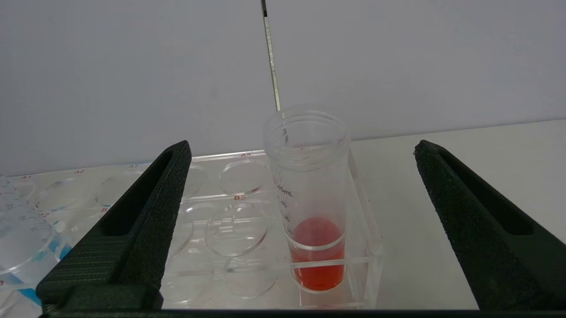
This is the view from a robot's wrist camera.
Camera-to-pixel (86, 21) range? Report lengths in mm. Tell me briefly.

In camera coordinates, pixel (86, 21) has a depth of 228 millimetres.

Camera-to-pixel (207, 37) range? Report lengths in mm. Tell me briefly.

In camera coordinates, pixel (207, 37) has a depth of 238 millimetres.

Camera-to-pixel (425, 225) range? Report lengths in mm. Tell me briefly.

In camera coordinates, pixel (425, 225) has a depth of 230 millimetres.

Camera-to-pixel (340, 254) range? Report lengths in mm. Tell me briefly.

In camera coordinates, pixel (340, 254) has a depth of 130 millimetres.

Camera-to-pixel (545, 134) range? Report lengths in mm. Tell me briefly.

In camera coordinates, pixel (545, 134) has a depth of 306 millimetres.

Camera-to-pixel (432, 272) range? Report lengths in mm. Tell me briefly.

In camera coordinates, pixel (432, 272) has a depth of 199 millimetres.

